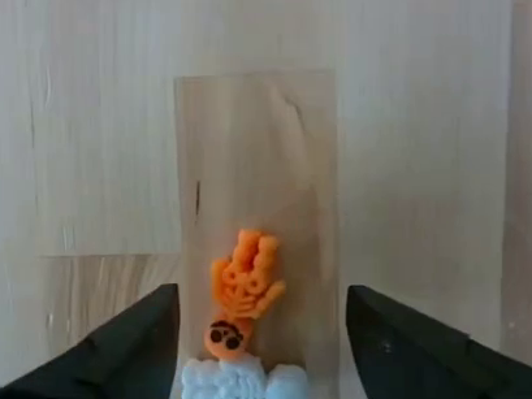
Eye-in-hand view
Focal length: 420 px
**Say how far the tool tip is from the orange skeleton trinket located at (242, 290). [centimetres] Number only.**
0.7

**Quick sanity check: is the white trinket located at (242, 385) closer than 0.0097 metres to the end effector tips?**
no

